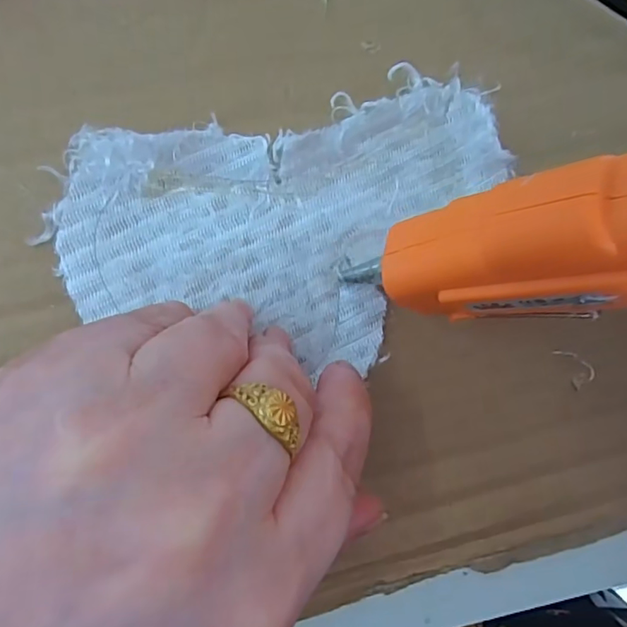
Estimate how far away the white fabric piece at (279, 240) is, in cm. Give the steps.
Endpoints: (57, 269), (512, 176)
Real size ≈ 14.4 cm
Size in the image = √((512 − 57)² + (269 − 176)²) = 464 px
Focal length ≈ 520 px
Distance = focal length × real size ÷ size in the image = 520 × 14.4 ÷ 464 = 16.1 cm
